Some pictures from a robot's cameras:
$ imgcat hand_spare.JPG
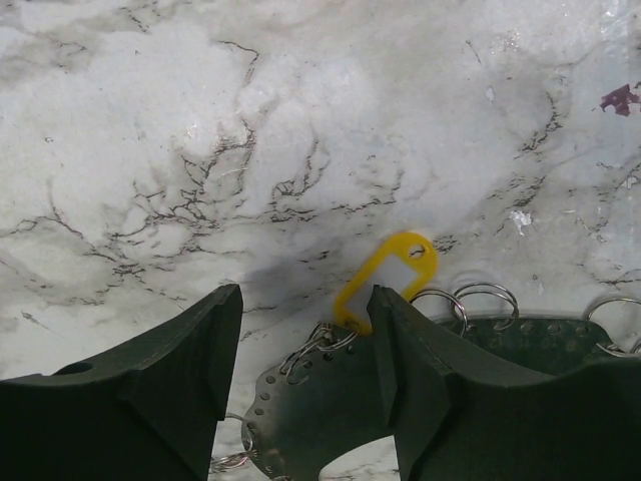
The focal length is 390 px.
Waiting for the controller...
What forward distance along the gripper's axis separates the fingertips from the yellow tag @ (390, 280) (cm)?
around 0.5 centimetres
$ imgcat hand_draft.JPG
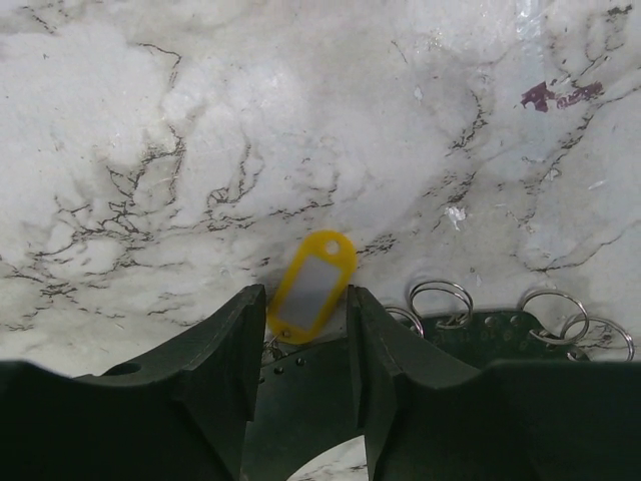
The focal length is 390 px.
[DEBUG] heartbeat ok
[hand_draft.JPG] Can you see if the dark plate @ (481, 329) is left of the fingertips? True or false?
false
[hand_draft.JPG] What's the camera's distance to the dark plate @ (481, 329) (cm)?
around 15.3 centimetres
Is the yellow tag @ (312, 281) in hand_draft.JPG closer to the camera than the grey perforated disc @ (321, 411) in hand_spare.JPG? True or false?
true
